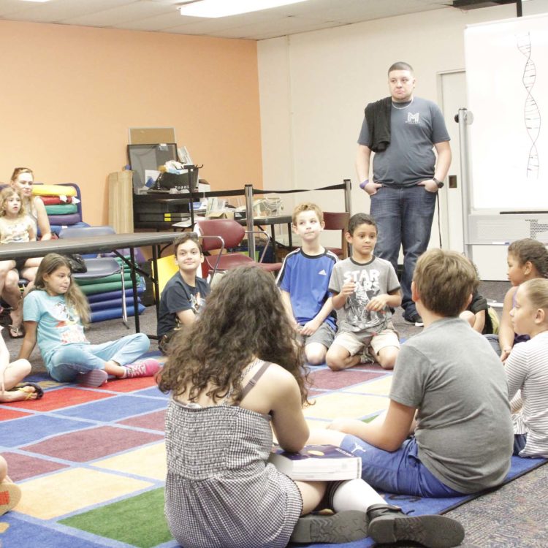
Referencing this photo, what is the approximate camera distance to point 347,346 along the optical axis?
4.68 meters

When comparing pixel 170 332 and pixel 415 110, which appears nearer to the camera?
pixel 170 332

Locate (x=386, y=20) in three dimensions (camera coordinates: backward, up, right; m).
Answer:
(-8.74, 2.55, 1.13)

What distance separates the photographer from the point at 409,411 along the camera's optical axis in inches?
96.1

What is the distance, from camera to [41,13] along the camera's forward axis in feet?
24.7

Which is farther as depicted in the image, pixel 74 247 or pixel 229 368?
pixel 74 247

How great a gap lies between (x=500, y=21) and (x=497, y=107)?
57cm

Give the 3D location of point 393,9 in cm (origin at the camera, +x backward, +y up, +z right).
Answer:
(-830, 253, 114)

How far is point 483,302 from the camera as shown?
15.1ft

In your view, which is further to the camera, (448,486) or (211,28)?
(211,28)

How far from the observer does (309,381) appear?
7.86 feet

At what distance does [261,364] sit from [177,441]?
28 cm

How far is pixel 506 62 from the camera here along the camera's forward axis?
234 inches

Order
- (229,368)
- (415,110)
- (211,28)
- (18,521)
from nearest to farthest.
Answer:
(229,368) → (18,521) → (415,110) → (211,28)

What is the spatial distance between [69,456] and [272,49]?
7309 mm

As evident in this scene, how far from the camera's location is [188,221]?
798 centimetres

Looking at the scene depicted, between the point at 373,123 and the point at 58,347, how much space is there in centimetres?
270

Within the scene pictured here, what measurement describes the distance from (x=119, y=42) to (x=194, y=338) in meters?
6.88

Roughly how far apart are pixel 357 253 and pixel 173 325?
3.78ft

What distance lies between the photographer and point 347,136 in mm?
9219

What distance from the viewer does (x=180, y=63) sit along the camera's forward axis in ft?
29.8

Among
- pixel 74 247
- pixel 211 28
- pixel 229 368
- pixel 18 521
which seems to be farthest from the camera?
pixel 211 28

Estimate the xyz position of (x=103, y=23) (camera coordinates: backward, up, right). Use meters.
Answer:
(-8.21, 2.37, -1.61)
